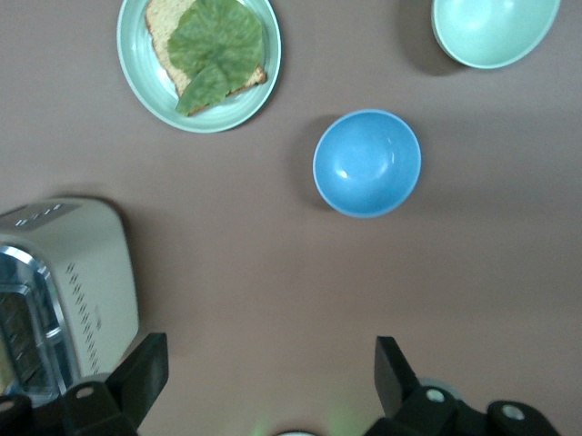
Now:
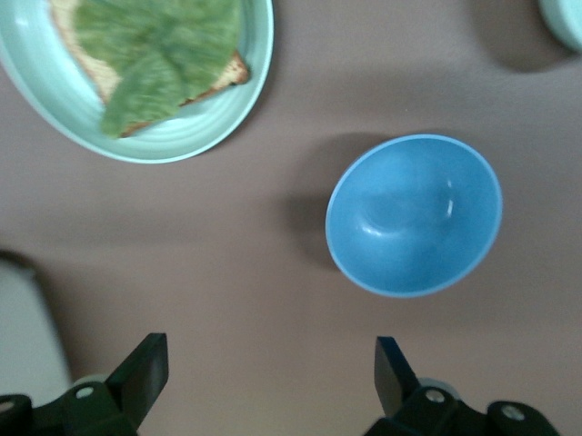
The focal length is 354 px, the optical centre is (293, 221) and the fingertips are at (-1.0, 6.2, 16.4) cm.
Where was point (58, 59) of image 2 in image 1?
[153, 71]
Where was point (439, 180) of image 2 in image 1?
[382, 139]
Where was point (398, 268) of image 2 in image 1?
[361, 198]
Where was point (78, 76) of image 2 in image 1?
[164, 81]
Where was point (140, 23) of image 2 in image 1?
[204, 48]
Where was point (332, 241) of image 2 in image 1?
[317, 181]
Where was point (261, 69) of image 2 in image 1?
[273, 74]
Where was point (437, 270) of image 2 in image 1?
[386, 199]
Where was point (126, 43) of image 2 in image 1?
[196, 59]
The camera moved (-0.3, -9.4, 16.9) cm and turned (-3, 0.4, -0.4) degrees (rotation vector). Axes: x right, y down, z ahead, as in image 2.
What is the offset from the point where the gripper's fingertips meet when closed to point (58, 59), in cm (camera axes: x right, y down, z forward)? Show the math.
Same point in image 1: (153, 71)
Lens distortion: small
With the camera's turn undone = (153, 71) rotated by (3, -0.4, 0.4) degrees = (148, 47)
Disparity in x = 148 - 58 = 90 px
Pixels from centre = 148 - 293 = -145 px
Depth = (focal length × move right - pixels from centre × move ahead) / disparity = (354 × (-0.3) - (-145) × 16.9) / 90 = (-106.2 - (-2450.5)) / 90 = 2344.3 / 90 = 26.0 cm
Right of the camera ≈ -17.5 cm
Down from the camera ≈ -12.1 cm
From the fingertips = (right, down, depth) - fingertips = (-17.5, -12.1, 26.0) - (-1.0, 6.2, 16.4) = (-16.5, -18.3, 9.6) cm
Would the fingertips close on that exact spot? no
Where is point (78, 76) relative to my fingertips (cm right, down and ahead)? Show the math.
Same point in image 1: (164, 81)
Lens distortion: small
With the camera's turn undone = (164, 81) rotated by (3, -0.4, 0.4) degrees = (159, 58)
Disparity in x = 159 - 78 = 81 px
Pixels from centre = 159 - 293 = -134 px
Depth = (focal length × move right - pixels from centre × move ahead) / disparity = (354 × (-0.3) - (-134) × 16.9) / 81 = (-106.2 - (-2264.6)) / 81 = 2158.4 / 81 = 26.6 cm
Right of the camera ≈ -16.4 cm
Down from the camera ≈ -11.0 cm
From the fingertips = (right, down, depth) - fingertips = (-16.4, -11.0, 26.6) - (-1.0, 6.2, 16.4) = (-15.4, -17.2, 10.2) cm
Would the fingertips close on that exact spot? no
